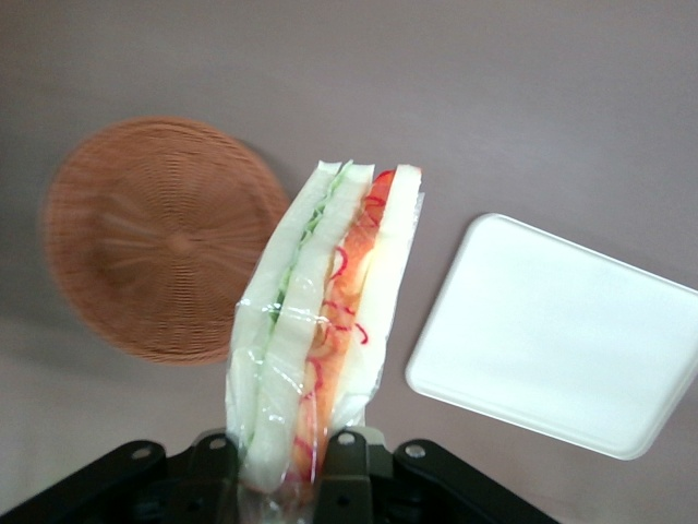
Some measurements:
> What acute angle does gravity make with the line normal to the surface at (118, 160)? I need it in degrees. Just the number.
59
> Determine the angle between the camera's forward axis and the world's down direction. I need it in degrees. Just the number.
13
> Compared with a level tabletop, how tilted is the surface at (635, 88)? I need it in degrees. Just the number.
0
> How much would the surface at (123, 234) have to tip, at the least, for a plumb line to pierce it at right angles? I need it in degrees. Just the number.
1
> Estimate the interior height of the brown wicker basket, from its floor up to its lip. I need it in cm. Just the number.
4.2
